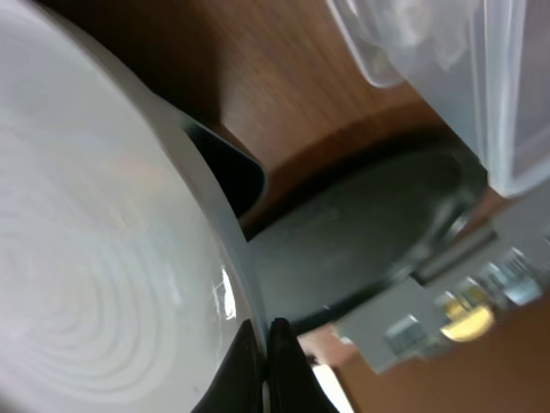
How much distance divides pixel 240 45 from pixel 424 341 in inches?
22.76

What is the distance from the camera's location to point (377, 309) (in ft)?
2.115

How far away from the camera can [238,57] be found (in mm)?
177

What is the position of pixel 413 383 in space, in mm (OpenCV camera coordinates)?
(382, 491, 1029)

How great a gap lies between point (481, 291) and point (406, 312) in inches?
4.76

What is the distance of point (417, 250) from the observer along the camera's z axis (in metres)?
0.530

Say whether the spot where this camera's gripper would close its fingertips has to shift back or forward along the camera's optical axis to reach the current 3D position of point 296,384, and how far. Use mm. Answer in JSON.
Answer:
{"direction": "back", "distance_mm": 33}

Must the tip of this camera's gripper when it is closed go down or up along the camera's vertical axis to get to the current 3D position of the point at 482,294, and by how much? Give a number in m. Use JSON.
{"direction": "down", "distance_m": 0.105}

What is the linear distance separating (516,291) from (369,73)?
563 mm

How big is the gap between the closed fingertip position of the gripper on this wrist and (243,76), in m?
0.135

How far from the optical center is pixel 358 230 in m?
0.386

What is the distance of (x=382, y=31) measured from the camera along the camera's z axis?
0.636 feet

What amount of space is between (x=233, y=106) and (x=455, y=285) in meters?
0.543

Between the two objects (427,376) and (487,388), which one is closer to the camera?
(487,388)

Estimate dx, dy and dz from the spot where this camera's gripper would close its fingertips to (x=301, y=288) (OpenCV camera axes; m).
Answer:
(0.035, 0.064, 0.353)

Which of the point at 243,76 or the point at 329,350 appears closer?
the point at 243,76

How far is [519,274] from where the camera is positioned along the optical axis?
0.566 metres

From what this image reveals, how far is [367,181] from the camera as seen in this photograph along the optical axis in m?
0.315

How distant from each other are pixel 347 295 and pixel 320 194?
309 millimetres

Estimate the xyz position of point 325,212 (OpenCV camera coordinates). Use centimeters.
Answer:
(4.4, 0.6, 32.6)

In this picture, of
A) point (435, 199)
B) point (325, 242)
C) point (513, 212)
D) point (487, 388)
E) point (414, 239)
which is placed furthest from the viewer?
point (487, 388)

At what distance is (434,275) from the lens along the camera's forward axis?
2.034ft

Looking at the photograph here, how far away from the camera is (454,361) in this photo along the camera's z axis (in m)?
0.997

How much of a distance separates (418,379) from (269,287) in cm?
84.0

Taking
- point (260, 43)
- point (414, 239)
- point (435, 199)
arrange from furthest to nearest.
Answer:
1. point (414, 239)
2. point (435, 199)
3. point (260, 43)

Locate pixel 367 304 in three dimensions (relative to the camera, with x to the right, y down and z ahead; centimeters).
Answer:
(16.2, 17.2, 65.4)

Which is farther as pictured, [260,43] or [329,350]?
[329,350]
